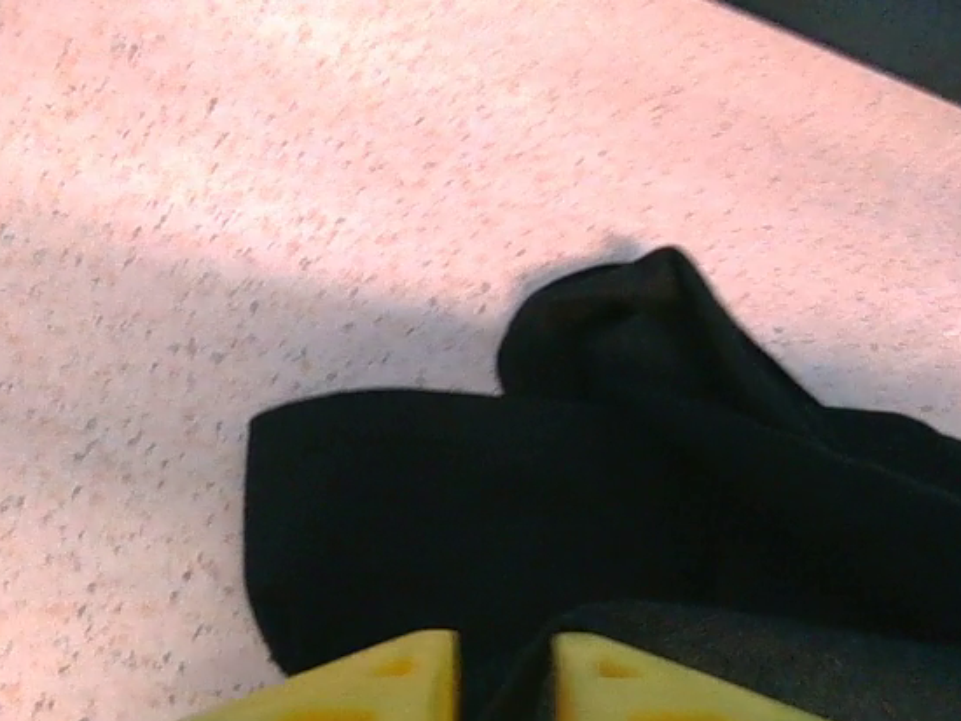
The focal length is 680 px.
**Question:** What's the spacing between the jaw tips and the black cloth at pixel x=647, y=461? In centimeters, please. Reply in plain English.
**Answer:** approx 19.5 centimeters

